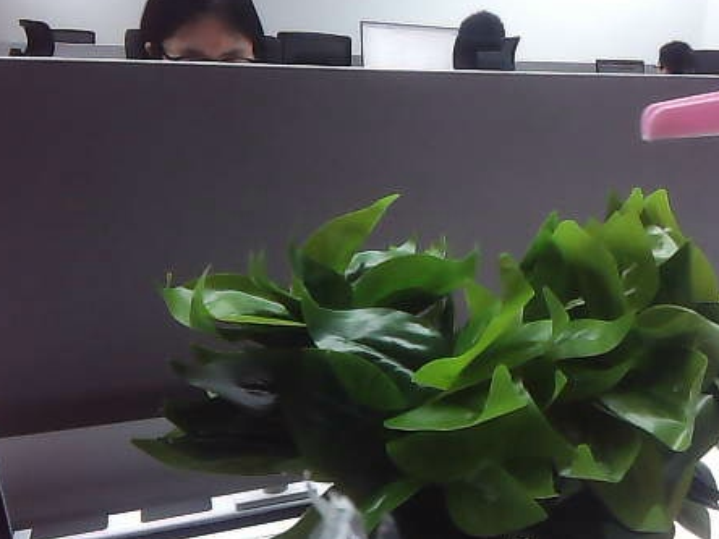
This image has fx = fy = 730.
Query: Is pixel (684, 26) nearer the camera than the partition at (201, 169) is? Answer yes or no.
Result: no
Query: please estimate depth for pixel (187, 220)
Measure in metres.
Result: Estimated at 0.639 metres.
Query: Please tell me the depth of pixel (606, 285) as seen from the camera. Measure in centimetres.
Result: Close to 29.6 centimetres.
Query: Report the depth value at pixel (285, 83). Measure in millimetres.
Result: About 627 millimetres from the camera.
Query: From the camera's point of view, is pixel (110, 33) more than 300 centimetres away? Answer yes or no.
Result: yes
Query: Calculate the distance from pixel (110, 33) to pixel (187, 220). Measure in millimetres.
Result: approx 4016 millimetres
